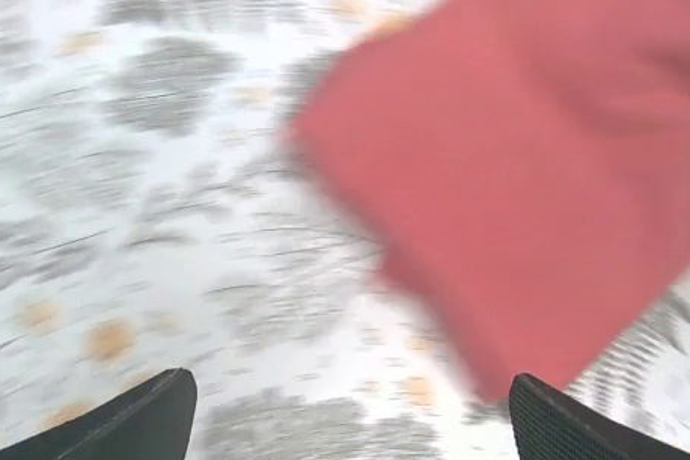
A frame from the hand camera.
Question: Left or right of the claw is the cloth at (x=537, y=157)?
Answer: From what I can see, right.

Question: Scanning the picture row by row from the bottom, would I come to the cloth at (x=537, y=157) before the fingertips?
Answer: No.

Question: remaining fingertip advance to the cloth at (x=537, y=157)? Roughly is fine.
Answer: 0.20 m more.

